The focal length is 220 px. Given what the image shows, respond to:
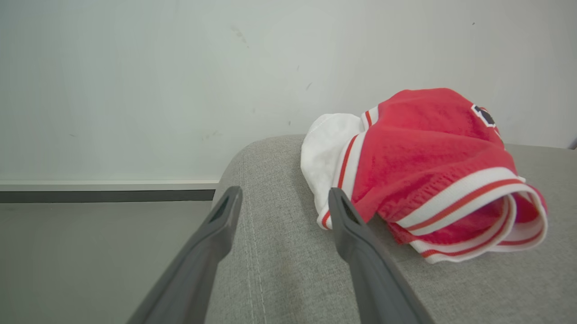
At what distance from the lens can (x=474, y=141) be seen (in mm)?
124

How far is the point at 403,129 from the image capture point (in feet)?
0.492

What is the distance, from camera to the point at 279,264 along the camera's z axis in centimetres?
15.2

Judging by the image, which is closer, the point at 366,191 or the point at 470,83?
the point at 366,191

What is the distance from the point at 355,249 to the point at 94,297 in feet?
1.753

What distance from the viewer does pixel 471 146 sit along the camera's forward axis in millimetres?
122

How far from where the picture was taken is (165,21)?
1.227ft

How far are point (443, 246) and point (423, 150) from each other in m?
0.058

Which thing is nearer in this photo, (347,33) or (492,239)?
(492,239)

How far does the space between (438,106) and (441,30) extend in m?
0.468

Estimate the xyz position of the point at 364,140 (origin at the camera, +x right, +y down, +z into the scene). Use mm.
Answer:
(53, -28, 154)

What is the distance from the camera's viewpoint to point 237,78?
457mm

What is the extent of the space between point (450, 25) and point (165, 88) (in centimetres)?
62.9

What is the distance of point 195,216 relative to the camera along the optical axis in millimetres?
587

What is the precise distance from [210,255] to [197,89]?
18.24 inches

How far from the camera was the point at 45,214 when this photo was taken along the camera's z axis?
1.639 feet

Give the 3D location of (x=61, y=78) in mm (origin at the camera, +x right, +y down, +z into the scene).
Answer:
(-428, -191, 387)

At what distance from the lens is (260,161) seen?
9.96 inches

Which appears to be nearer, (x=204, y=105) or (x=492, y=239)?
(x=492, y=239)

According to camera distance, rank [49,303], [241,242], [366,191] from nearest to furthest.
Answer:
[366,191] → [241,242] → [49,303]

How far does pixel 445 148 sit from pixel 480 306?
0.306 ft

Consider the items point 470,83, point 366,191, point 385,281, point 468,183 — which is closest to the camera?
point 385,281

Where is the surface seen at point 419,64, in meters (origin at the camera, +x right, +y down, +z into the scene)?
(0.311, -0.275, 0.511)
